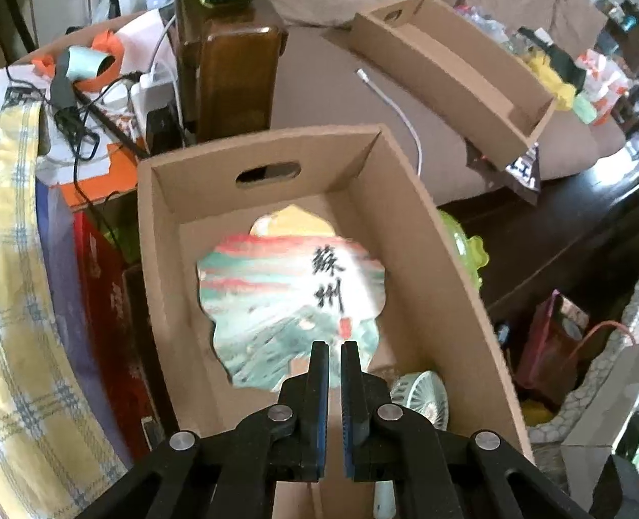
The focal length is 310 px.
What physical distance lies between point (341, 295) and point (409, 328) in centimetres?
8.4

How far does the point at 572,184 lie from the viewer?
1.242 meters

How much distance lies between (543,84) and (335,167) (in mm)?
516

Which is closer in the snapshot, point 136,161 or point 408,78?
point 136,161

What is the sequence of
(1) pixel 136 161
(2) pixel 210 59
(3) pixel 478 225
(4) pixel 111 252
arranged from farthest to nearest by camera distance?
(3) pixel 478 225 > (1) pixel 136 161 > (4) pixel 111 252 > (2) pixel 210 59

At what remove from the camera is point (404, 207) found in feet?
0.966

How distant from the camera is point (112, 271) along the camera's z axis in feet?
0.901

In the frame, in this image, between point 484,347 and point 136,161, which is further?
point 136,161

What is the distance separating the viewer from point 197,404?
189 mm

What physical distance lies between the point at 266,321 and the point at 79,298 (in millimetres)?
174

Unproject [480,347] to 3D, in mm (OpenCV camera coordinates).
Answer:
(136, 74, 234)

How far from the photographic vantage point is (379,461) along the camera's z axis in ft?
0.198

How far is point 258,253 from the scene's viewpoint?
12.85 inches

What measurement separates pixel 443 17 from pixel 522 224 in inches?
32.35

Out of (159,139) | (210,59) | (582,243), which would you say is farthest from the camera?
(582,243)

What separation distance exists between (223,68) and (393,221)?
0.735 feet

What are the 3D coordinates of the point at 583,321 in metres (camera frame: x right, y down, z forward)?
(0.809, 0.184, 0.695)

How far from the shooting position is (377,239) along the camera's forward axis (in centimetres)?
35.5

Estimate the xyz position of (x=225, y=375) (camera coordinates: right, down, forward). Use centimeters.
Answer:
(-9.0, 10.9, 27.4)

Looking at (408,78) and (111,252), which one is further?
(408,78)

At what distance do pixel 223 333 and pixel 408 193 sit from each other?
0.715 ft

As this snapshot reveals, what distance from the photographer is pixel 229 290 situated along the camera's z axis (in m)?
0.301

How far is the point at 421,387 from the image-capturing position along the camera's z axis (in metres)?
0.262
